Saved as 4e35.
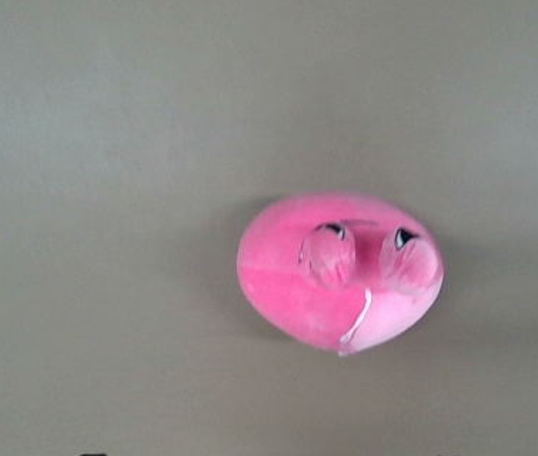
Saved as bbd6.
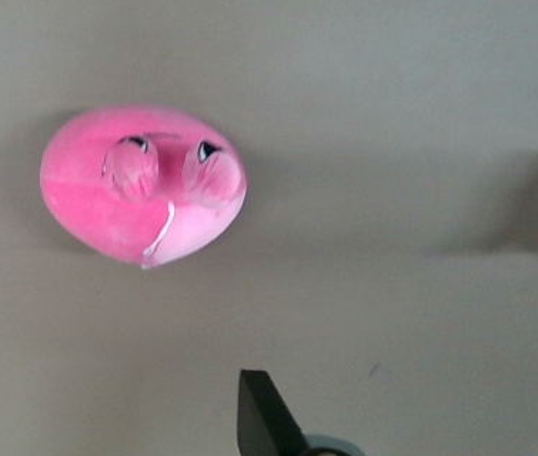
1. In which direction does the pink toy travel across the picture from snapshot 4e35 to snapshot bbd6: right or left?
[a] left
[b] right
a
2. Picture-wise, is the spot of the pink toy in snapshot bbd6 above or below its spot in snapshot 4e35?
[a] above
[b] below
a
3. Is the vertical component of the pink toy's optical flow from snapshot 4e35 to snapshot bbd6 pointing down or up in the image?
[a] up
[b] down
a
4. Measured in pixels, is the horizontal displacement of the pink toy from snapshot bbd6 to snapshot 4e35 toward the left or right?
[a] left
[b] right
b
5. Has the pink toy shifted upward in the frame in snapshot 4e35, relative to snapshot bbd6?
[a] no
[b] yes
a
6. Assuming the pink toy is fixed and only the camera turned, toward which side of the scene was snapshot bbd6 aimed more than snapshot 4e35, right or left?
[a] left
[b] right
b
